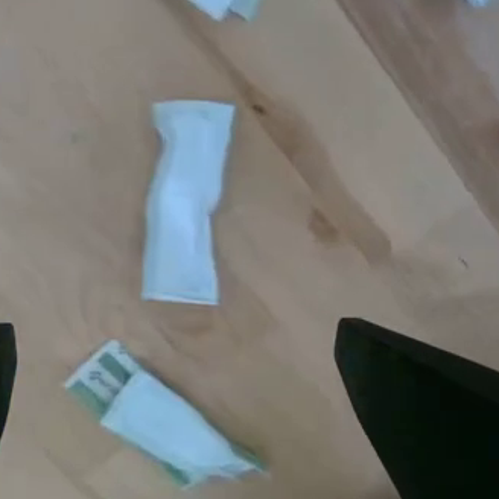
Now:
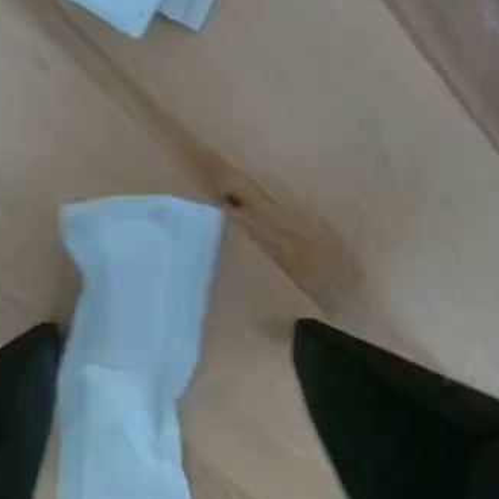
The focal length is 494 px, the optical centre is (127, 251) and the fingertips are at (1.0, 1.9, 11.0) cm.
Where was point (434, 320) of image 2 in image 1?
[366, 187]
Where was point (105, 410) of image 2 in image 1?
[171, 219]
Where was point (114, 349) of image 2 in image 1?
[177, 184]
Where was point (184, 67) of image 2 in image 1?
[240, 38]
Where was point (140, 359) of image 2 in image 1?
[190, 191]
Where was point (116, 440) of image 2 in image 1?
[176, 237]
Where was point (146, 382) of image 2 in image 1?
[193, 204]
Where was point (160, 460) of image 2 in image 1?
[199, 252]
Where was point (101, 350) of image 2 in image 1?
[170, 185]
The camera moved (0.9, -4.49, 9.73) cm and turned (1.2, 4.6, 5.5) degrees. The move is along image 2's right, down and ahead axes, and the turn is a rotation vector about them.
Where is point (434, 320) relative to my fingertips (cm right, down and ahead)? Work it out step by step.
Match in image 1: (366, 187)
Lens distortion: small
Without the rotation = (366, 187) rotated by (-1.2, -4.6, -5.5) degrees = (312, 180)
Disparity in y = 180 - 320 = -140 px
Pixels from centre = 180 - 251 = -71 px
Depth = (focal length * move down - pixels from centre * move ahead) / disparity = (494 * (-4.49) - (-71) * 9.73) / (-140) = (-2218.06 - (-690.83)) / (-140) = -1527.23 / (-140) = 10.9 cm
Right of the camera = (x - centre x) * depth / focal length = (434 - 127) * 10.9 / 494 = 6.8 cm
Down from the camera = (y - centre y) * depth / focal length = (320 - 251) * 10.9 / 494 = 1.5 cm
From the fingertips = (right, down, depth) - fingertips = (6.8, 1.5, 10.9) - (1.0, 1.9, 11.0) = (5.8, -0.4, -0.1) cm
Between the fingers? no
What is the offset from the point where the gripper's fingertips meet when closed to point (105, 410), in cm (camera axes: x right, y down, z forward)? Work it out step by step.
Match in image 1: (171, 219)
Lens distortion: small
Without the rotation = (171, 219) rotated by (-1.2, -4.6, -5.5) degrees = (128, 227)
Disparity in y = 227 - 410 = -183 px
Pixels from centre = 227 - 251 = -24 px
Depth = (focal length * move down - pixels from centre * move ahead) / disparity = (494 * (-4.49) - (-24) * 9.73) / (-183) = (-2218.06 - (-233.52)) / (-183) = -1984.54 / (-183) = 10.8 cm
Right of the camera = (x - centre x) * depth / focal length = (105 - 127) * 10.8 / 494 = -0.5 cm
Down from the camera = (y - centre y) * depth / focal length = (410 - 251) * 10.8 / 494 = 3.5 cm
From the fingertips = (right, down, depth) - fingertips = (-0.5, 3.5, 10.8) - (1.0, 1.9, 11.0) = (-1.5, 1.6, -0.2) cm
Between the fingers? maybe
